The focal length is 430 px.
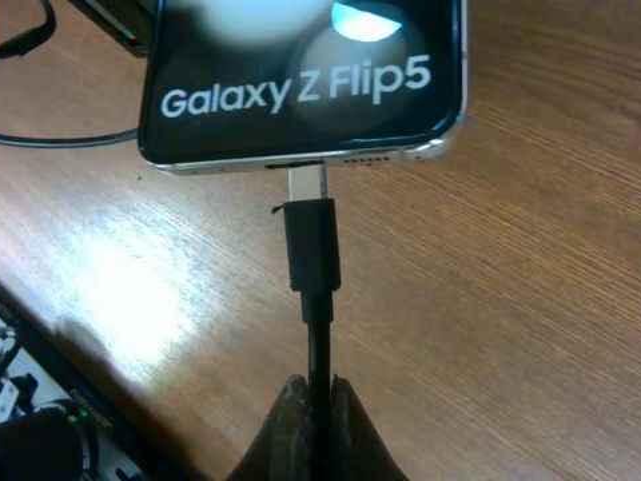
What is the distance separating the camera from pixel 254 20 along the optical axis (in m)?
0.094

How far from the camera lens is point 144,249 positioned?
338 millimetres

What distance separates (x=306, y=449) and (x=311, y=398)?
19mm

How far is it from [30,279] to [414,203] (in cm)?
34.5

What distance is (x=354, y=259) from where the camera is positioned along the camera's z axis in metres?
0.273

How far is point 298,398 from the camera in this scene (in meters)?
0.080

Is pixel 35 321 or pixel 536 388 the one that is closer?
pixel 536 388

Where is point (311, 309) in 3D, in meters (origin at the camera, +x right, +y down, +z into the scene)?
(-0.002, 0.015, 0.093)

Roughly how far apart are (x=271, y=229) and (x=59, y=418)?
0.664ft

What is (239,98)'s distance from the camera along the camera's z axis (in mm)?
91

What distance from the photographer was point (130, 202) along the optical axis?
1.136 feet

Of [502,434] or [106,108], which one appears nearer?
[502,434]

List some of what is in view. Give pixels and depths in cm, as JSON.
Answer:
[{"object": "glossy black phone", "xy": [302, 80], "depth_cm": 8.7}]

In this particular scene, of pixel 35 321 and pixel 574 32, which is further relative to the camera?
pixel 35 321

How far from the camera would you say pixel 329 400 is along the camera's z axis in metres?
0.086

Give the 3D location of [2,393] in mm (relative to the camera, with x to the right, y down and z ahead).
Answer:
(-253, 121, 343)

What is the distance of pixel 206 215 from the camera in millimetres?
318

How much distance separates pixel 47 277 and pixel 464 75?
15.97 inches
